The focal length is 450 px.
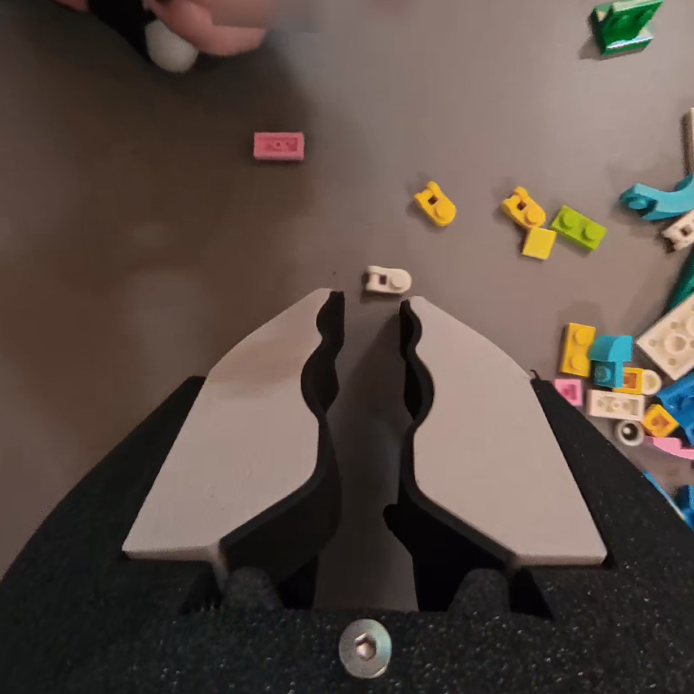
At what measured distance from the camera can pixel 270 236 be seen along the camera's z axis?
152 mm

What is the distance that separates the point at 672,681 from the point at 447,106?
15.6 cm

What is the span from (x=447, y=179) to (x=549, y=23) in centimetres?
6.6

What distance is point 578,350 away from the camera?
14.0cm

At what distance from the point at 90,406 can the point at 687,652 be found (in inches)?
6.29

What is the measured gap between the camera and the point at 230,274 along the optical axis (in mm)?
153

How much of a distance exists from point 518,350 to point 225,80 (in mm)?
135

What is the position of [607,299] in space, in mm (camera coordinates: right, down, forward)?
(85, -16, 143)

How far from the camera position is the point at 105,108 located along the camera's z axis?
159mm

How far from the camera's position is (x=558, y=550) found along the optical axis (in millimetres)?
62

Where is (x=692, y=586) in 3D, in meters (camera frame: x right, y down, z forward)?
(0.045, 0.031, 0.058)

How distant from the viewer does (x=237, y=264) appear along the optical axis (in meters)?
0.153

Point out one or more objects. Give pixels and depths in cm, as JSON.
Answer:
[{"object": "lime plate", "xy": [579, 227], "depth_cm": 14.2}, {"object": "counter", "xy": [4, 320], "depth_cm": 15.7}, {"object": "pink plate", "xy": [279, 147], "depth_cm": 14.8}]

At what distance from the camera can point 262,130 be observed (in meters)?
0.155

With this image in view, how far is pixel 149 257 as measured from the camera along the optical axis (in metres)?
0.155
